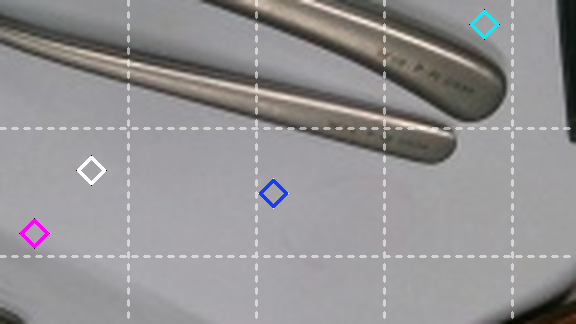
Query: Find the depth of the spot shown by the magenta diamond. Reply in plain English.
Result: That's 19.6 centimetres.
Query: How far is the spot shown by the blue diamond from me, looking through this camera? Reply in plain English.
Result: It's roughly 19.9 centimetres from the lens.
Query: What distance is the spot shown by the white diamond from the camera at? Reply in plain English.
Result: Its depth is about 18.4 centimetres.
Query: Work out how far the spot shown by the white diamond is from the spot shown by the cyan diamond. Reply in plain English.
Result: Estimated: 10.4 centimetres.
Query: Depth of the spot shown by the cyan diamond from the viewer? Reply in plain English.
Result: It's roughly 17.1 centimetres from the lens.
